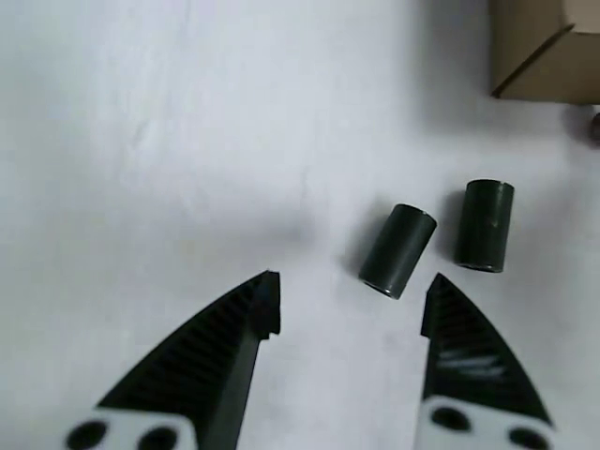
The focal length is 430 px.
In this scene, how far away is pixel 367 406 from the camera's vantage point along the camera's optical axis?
0.17 meters

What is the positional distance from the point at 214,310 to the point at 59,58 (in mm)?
131

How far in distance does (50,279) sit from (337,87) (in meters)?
0.14

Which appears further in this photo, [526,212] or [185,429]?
[526,212]

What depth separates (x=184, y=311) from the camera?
16.6 cm

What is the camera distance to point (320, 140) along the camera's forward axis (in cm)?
17.3

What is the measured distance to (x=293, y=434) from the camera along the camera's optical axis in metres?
0.16

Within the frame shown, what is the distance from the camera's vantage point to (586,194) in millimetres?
175

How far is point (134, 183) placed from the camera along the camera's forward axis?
169 mm

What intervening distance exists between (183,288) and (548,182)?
0.15m

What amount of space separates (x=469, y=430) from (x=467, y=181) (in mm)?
123

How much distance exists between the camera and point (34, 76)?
172 mm

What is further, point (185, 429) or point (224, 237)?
point (224, 237)

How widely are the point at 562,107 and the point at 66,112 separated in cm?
20.3

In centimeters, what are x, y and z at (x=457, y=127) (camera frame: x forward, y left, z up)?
(17.5, -6.8, 3.9)

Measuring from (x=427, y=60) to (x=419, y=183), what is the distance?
0.170 feet

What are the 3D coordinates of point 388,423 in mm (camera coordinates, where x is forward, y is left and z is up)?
(165, -37, -78)

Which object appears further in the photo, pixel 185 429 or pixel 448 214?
pixel 448 214

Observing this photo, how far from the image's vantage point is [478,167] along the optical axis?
0.571 feet

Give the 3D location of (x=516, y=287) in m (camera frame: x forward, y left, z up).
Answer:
(0.170, -0.089, -0.027)

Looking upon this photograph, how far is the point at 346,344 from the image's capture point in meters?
0.17
